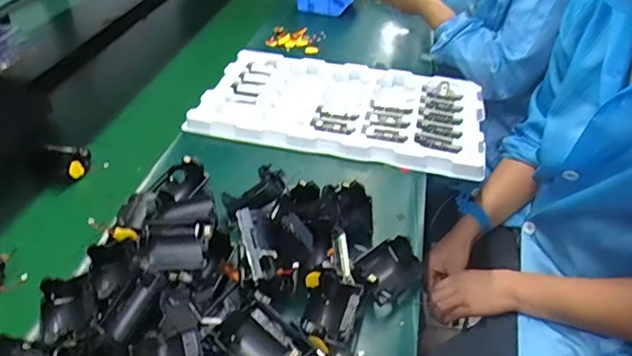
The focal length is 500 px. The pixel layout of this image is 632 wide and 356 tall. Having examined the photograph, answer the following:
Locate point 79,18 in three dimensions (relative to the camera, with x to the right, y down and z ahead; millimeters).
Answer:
(-761, -513, 1619)

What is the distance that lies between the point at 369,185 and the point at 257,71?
13.53 inches

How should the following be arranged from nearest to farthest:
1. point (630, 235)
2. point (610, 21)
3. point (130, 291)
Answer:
point (130, 291) → point (630, 235) → point (610, 21)

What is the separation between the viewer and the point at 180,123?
2.459 ft

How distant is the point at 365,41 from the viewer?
50.88 inches

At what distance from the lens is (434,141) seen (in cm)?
74.9

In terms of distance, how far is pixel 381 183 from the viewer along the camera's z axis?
0.670 meters

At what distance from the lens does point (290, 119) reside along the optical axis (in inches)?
30.08

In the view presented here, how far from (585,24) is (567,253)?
1.127ft

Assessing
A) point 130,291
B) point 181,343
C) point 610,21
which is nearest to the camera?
point 181,343

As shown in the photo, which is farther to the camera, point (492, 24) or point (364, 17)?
point (364, 17)

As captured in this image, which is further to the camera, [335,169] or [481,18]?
[481,18]

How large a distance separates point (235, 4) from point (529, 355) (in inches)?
42.06

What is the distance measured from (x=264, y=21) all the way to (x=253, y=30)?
36mm

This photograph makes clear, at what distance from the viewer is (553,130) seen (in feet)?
2.381

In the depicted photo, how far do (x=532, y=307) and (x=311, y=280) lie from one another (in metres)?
0.347

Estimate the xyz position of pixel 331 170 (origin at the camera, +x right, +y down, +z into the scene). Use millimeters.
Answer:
(21, -10, 689)

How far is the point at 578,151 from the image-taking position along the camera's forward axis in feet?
2.130

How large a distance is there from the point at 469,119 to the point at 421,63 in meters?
0.295

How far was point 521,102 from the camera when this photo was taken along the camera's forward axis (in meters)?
0.902

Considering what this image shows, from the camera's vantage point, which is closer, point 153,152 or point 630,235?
point 630,235

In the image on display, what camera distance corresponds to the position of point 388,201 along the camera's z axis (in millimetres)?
648

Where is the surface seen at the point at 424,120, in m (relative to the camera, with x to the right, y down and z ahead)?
(0.167, -0.088, 0.780)
